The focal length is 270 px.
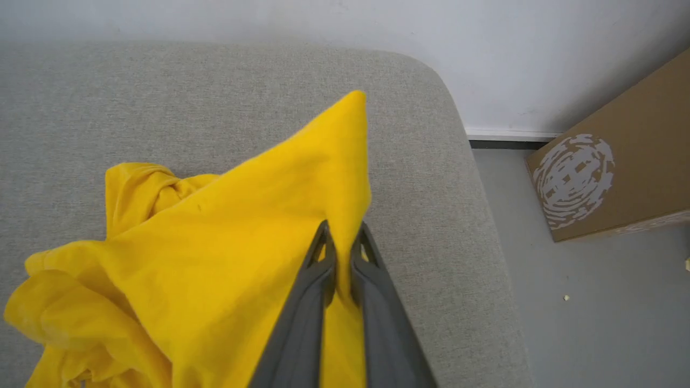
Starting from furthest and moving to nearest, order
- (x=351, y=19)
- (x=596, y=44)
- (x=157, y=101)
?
1. (x=596, y=44)
2. (x=351, y=19)
3. (x=157, y=101)

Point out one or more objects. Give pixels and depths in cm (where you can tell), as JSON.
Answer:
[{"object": "yellow cloth", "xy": [216, 242]}, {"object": "brown cardboard box", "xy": [620, 161], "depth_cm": 50.6}, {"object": "white wall", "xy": [484, 42], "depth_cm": 43.4}]

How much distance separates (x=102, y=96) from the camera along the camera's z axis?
23.9cm

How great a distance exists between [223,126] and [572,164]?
29.10 inches

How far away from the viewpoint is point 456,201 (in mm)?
264

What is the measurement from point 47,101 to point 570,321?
953 millimetres

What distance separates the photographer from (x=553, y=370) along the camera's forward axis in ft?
1.79

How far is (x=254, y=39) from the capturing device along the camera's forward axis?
1.303 feet

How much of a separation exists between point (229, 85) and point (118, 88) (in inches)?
4.04

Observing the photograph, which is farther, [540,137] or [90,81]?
[540,137]

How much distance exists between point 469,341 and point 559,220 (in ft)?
1.99

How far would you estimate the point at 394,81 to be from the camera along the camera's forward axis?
0.32 meters

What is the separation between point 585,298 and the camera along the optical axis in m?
0.61

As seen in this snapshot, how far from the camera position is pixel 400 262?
222mm

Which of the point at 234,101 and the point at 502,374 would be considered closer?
the point at 502,374

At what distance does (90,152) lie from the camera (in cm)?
21.1

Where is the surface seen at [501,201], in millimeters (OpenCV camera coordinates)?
(409, 25, 682)

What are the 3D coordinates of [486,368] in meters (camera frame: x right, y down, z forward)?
(0.115, 0.142, 0.209)
